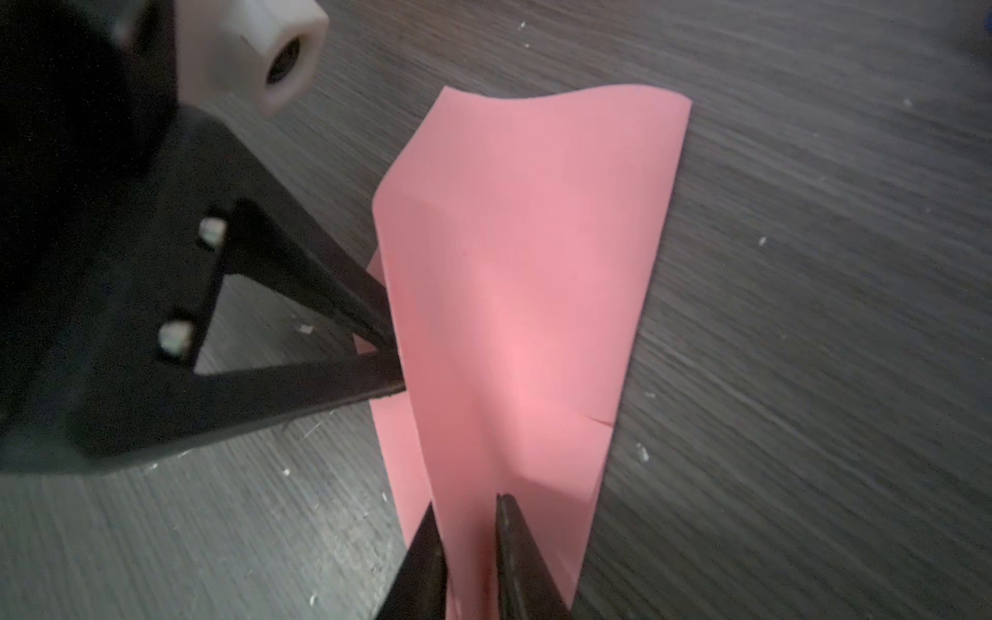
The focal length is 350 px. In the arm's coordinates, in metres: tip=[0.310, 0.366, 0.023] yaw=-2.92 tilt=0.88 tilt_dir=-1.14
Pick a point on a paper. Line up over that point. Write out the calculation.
Paper: pixel (536, 279)
Spot straight below the gripper: (471, 511)
Gap right in the picture ~ 0.022 m
Gap up in the picture ~ 0.065 m
Picture right, in the arm's axes = (cos(yaw), sin(yaw)) = (cos(-2.92), sin(-2.92)) = (-0.976, -0.220)
Picture up, in the arm's axes = (-sin(yaw), cos(yaw)) = (0.220, -0.976)
Move = gap right * picture right + gap up * picture up = 0.022 * (-0.976, -0.220) + 0.065 * (0.220, -0.976) = (-0.007, -0.068) m
Goal = tip + move = (0.310, 0.366) + (-0.007, -0.068) = (0.303, 0.298) m
Distance to move = sqrt((-0.007)**2 + (-0.068)**2) = 0.068 m
Lined up already (within 0.02 m)? 0.068 >= 0.02, so no
